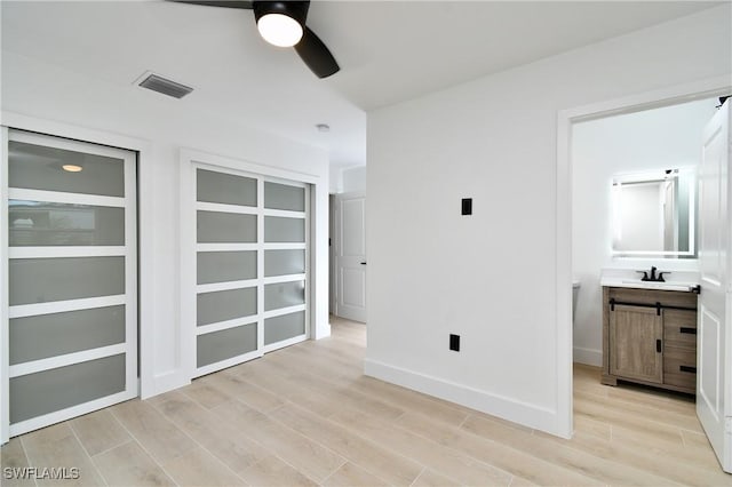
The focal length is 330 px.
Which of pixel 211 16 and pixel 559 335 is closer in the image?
pixel 211 16

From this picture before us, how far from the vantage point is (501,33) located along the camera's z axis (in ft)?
6.37

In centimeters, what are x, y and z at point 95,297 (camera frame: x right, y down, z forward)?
(-203, 41, 248)

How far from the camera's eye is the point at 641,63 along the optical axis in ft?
6.26

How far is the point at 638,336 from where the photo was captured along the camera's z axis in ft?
8.92

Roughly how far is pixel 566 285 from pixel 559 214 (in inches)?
18.1

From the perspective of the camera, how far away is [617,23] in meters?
1.84

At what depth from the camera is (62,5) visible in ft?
5.65

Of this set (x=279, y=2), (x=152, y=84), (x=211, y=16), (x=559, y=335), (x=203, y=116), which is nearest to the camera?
(x=279, y=2)

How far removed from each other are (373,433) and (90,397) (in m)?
2.13

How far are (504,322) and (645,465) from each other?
3.31ft

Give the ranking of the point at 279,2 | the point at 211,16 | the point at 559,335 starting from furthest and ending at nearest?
the point at 559,335
the point at 211,16
the point at 279,2

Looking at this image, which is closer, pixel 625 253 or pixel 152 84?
pixel 152 84

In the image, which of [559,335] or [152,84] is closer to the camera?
[559,335]

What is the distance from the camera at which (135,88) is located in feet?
8.50

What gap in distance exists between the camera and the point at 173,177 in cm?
284

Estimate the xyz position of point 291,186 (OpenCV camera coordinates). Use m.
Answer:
(-0.91, -0.69, 4.01)

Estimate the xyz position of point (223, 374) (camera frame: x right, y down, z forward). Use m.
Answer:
(-1.36, 1.25, 3.14)

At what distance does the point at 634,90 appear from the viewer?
1935 millimetres

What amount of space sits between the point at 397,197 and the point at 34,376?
293 centimetres

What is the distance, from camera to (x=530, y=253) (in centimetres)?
226

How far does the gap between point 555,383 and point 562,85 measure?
6.39 feet

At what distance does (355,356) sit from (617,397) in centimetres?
234
